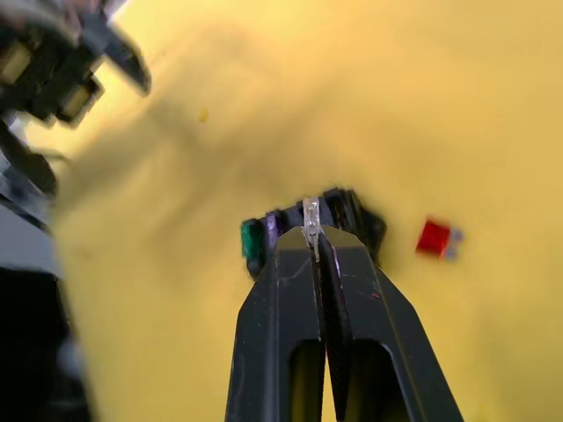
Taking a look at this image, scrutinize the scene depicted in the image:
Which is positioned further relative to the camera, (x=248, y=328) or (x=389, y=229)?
(x=389, y=229)

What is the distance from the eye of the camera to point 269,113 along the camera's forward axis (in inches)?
9.90

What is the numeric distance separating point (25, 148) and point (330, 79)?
19.2 cm

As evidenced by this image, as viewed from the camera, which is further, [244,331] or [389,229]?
[389,229]

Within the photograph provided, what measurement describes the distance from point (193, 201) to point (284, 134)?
0.08 metres

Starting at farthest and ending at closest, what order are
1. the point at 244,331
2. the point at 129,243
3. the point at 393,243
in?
the point at 129,243
the point at 393,243
the point at 244,331

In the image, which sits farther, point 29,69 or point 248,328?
point 29,69

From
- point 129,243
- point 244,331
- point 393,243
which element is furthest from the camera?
point 129,243

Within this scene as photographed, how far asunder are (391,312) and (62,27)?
0.736ft

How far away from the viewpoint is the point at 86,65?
20.7 cm

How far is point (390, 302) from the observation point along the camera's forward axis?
0.215 feet

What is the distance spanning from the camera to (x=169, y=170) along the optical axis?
0.28 meters

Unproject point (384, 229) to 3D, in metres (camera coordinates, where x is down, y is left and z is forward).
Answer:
(0.010, -0.048, 0.168)

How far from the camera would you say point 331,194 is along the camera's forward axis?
0.18m

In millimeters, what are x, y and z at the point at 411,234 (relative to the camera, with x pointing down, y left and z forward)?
(12, -61, 166)

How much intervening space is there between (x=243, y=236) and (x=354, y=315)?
0.13 meters

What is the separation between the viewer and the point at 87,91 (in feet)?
0.71

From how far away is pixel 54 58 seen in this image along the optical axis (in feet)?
0.64

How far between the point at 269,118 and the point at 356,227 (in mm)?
121

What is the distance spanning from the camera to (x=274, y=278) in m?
0.07

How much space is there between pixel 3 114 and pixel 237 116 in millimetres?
143

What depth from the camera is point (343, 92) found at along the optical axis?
227mm

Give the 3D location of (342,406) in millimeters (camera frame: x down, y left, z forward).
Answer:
(38, -11, 68)
